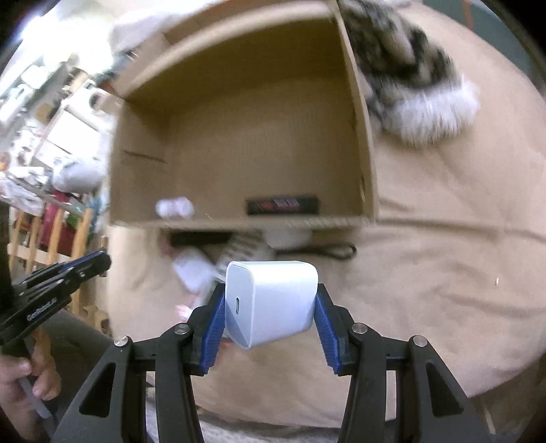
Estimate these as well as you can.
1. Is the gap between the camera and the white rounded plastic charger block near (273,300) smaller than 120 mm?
yes
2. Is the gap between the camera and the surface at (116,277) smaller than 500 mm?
yes
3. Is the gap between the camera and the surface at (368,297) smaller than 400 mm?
yes
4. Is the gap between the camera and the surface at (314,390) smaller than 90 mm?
no
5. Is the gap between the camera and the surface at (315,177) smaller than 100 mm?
no
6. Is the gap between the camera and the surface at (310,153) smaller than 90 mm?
no
